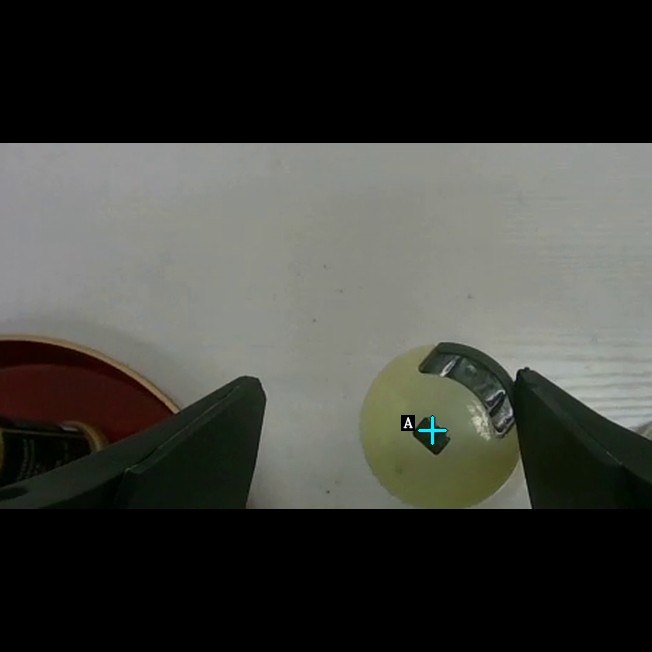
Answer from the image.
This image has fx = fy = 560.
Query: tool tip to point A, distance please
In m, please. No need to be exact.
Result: Approx. 0.02 metres
